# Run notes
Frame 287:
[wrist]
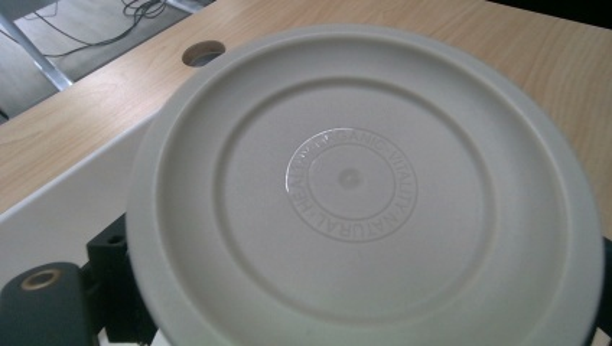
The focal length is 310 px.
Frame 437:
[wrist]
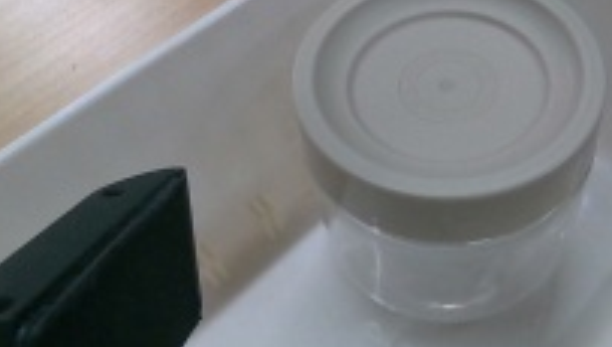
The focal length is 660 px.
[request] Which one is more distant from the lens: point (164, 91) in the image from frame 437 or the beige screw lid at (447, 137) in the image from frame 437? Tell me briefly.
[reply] My answer is point (164, 91) in the image from frame 437.
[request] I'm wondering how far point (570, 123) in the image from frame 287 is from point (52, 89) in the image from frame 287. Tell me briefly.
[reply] approx 185.7 cm
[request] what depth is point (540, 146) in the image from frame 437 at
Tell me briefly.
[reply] Approximately 14.5 cm.
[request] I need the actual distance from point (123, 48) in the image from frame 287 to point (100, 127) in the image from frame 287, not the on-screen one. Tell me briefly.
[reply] Around 162.7 cm, point to point.
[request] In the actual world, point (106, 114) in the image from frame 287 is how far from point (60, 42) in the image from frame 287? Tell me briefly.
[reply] I'd say 191.1 cm.
